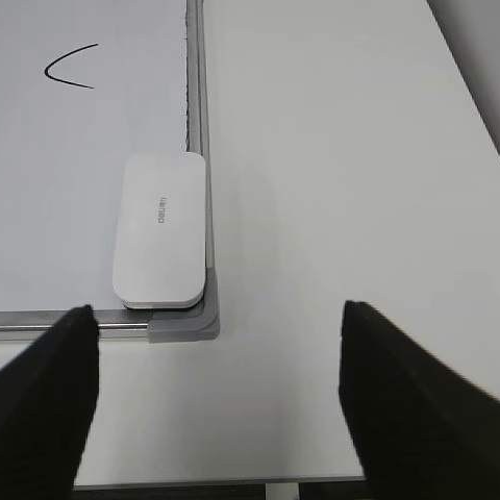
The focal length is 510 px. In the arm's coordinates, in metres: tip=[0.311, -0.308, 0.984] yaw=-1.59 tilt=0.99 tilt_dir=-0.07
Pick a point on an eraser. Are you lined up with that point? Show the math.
Eraser: at (161, 230)
Where the gripper would land if lowered vertically: (189, 466)
Error right in the picture ~ -0.021 m
Error up in the picture ~ 0.144 m
Picture right, in the arm's axes = (cos(yaw), sin(yaw)) = (cos(-1.59), sin(-1.59)) = (-0.019, -1.000)
Picture up, in the arm's axes = (-sin(yaw), cos(yaw)) = (1.000, -0.019)
Move = error right * picture right + error up * picture up = -0.021 * (-0.019, -1.000) + 0.144 * (1.000, -0.019) = (0.144, 0.018) m
Target = tip + move = (0.311, -0.308) + (0.144, 0.018) = (0.455, -0.290) m
Length of the move = sqrt(0.144**2 + 0.018**2) = 0.145 m
Lined up (within 0.02 m)? 0.145 >= 0.02, so no
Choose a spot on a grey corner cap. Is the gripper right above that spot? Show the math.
Grey corner cap: at (185, 325)
Where the gripper would land if lowered vertically: (189, 466)
Error right in the picture ~ -0.004 m
Error up in the picture ~ 0.080 m
Picture right, in the arm's axes = (cos(yaw), sin(yaw)) = (cos(-1.59), sin(-1.59)) = (-0.019, -1.000)
Picture up, in the arm's axes = (-sin(yaw), cos(yaw)) = (1.000, -0.019)
Move = error right * picture right + error up * picture up = -0.004 * (-0.019, -1.000) + 0.080 * (1.000, -0.019) = (0.080, 0.002) m
Target = tip + move = (0.311, -0.308) + (0.080, 0.002) = (0.391, -0.306) m
Length of the move = sqrt(0.080**2 + 0.002**2) = 0.080 m
Lined up (within 0.02 m)? 0.080 >= 0.02, so no
